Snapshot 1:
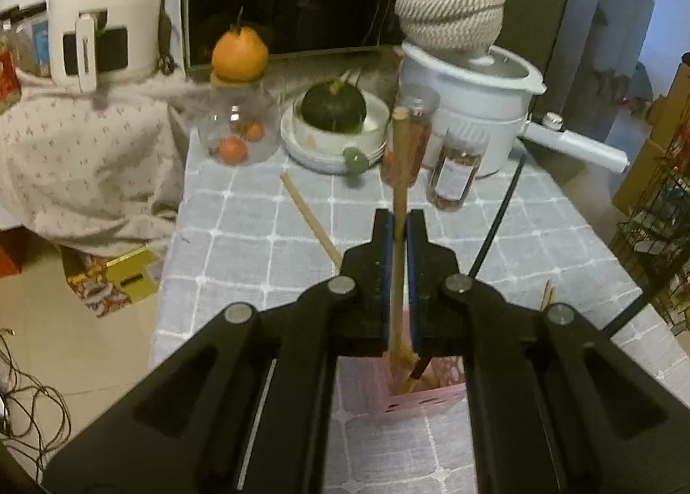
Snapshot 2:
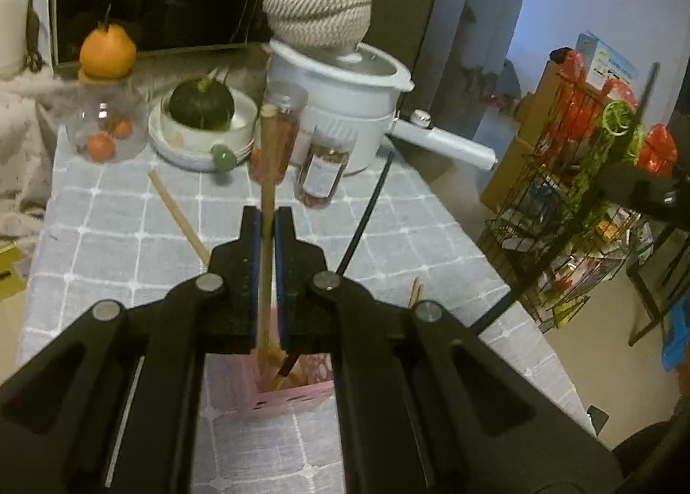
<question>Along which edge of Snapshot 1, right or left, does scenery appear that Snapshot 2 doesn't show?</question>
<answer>left</answer>
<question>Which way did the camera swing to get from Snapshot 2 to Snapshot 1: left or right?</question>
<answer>left</answer>
